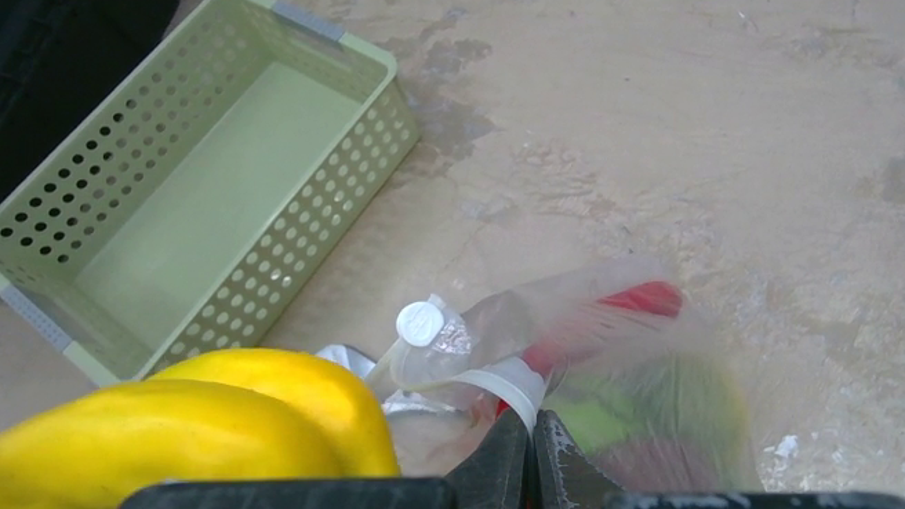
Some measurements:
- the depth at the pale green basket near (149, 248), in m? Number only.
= 0.510
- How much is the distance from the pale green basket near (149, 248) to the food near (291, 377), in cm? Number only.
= 43.6
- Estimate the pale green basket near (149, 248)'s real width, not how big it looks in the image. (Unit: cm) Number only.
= 29.5
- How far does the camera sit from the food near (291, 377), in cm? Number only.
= 16.8
